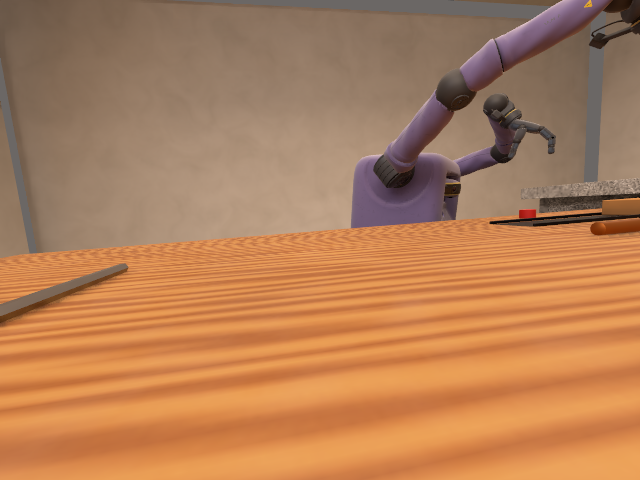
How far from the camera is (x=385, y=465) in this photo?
6.3 centimetres

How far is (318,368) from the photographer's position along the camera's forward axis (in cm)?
10.3

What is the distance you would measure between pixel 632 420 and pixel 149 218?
12.110ft

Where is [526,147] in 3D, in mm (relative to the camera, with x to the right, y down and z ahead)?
(2925, -1310, 3837)

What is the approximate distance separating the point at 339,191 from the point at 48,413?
136.03 inches

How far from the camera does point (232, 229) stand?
3291mm

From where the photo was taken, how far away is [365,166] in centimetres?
104.9

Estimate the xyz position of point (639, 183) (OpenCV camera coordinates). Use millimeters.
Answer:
(1639, -290, 1390)

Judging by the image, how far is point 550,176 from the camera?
395.0 centimetres

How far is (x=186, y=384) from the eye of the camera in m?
0.099

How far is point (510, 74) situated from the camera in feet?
12.082

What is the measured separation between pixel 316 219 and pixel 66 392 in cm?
336.4

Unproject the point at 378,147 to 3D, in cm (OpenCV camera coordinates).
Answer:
(75.3, -119.0, 348.5)

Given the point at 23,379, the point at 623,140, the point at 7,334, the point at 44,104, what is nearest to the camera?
the point at 23,379

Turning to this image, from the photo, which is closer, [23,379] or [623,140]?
[23,379]

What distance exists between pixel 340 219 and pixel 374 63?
6.487ft

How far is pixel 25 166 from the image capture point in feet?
9.437

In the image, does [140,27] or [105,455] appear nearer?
[105,455]

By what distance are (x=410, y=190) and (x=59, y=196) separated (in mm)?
3751

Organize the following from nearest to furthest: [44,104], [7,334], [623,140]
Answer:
[7,334]
[44,104]
[623,140]

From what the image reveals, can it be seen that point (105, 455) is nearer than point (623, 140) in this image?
Yes

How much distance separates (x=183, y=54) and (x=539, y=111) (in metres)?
4.683

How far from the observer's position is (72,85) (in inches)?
113.05
